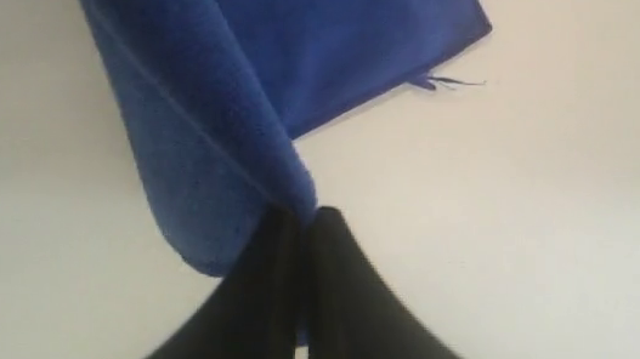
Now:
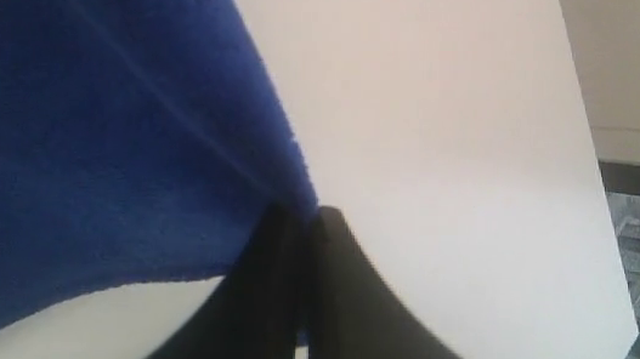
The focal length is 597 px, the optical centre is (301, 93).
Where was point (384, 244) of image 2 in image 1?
[585, 160]
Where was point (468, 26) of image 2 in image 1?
out of view
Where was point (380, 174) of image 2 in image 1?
[581, 101]
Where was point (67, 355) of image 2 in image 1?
[375, 181]
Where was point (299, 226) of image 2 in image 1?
on the gripper
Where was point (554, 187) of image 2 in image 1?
out of view
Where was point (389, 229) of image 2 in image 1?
[589, 148]
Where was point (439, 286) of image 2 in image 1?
[629, 208]
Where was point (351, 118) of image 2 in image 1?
[559, 51]
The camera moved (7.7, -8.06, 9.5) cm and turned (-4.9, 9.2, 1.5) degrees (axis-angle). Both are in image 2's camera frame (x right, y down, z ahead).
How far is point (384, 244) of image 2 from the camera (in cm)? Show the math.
Same point in image 1: (585, 160)
Lens distortion: small
Corrected for the turn = (585, 160) rotated by (4.9, -9.2, -1.5) degrees = (475, 100)
Parallax in y = 100 - 244 = -144 px
Pixels from centre = 100 - 93 = 7 px
Depth = (focal length * move down - pixels from centre * move ahead) / parallax = (597 * (-8.06) - 7 * 9.5) / (-144) = (-4811.82 - 66.5) / (-144) = -4878.32 / (-144) = 33.9 cm
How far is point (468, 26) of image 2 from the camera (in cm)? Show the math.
Same point in image 1: out of view, so can't triangulate
Estimated depth ≈ 39.1 cm
